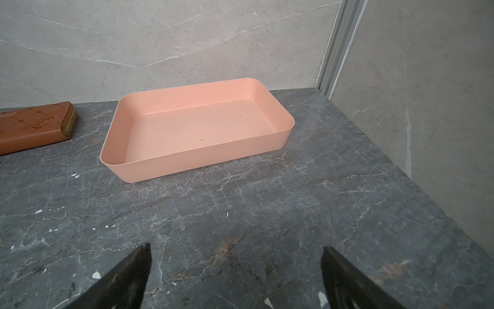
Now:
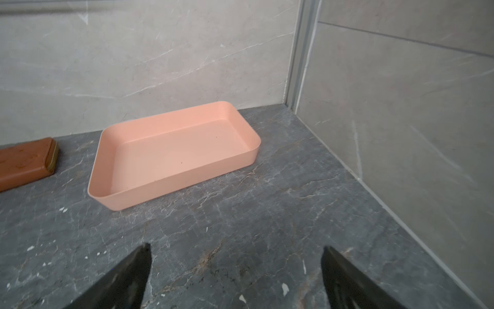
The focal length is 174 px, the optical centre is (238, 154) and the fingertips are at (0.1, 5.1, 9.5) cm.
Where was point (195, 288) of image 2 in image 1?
[212, 281]
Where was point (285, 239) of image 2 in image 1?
[322, 239]
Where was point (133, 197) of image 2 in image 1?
[147, 170]
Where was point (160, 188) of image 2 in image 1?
[177, 164]
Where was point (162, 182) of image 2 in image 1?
[179, 157]
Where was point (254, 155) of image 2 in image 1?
[284, 138]
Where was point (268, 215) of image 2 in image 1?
[300, 207]
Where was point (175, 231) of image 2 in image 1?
[191, 212]
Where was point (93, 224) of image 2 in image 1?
[103, 194]
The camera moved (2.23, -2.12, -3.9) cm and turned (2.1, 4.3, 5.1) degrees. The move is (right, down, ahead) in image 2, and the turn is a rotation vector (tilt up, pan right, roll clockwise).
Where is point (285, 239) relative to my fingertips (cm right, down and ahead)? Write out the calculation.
In image 1: (322, 239)
Lens distortion: small
With the camera's turn undone = (322, 239) rotated by (-2.1, -4.3, -5.1) degrees = (315, 237)
Disparity in x = 315 - 285 = 30 px
Pixels from centre = 315 - 238 = 77 px
Depth = (focal length * move right - pixels from centre * move ahead) / disparity = (174 * 2.23 - 77 * (-3.9)) / 30 = (388.02 - (-300.3)) / 30 = 688.32 / 30 = 22.9 cm
Right of the camera ~ 6.3 cm
Down from the camera ~ 10.5 cm
Offset = (right, down, depth) - fingertips = (6.3, 10.5, 22.9) - (0.1, 5.1, 9.5) = (6.2, 5.4, 13.4) cm
Between the fingers? no
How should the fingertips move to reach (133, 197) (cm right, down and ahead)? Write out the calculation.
In image 1: (147, 170)
Lens distortion: small, but non-square pixels can throw off triangulation
Estimated depth ~ 25.7 cm
Right of the camera ~ -15.6 cm
Down from the camera ~ 5.9 cm
Offset = (right, down, depth) - fingertips = (-15.6, 5.9, 25.7) - (0.1, 5.1, 9.5) = (-15.7, 0.8, 16.2) cm
Between the fingers? no
